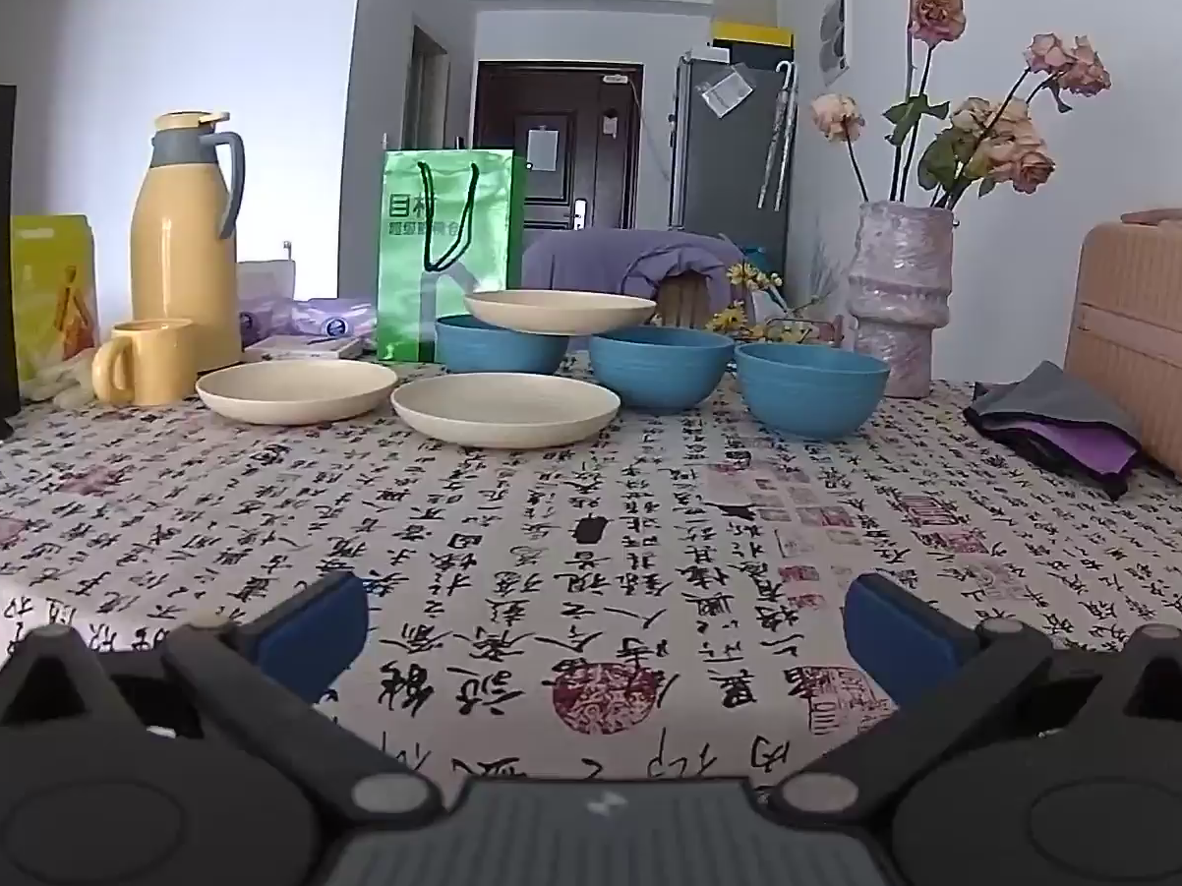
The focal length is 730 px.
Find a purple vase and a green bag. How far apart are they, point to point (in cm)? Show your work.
Purple vase: pixel (899, 279), depth ~ 85.1 cm
Green bag: pixel (450, 230), depth ~ 90.5 cm
Difference in the image plane ~ 56.7 cm
Depth difference = 90.5 - 85.1 = 5.4 cm
Straight-line distance = sqrt(difference in the image plane**2 + depth difference**2) = sqrt(56.7**2 + 5.4**2) = 57.0 cm
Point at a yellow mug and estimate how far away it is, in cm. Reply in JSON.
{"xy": [145, 364], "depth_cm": 63.0}
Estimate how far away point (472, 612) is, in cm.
33.3
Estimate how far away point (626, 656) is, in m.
0.30
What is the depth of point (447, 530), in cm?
42.6
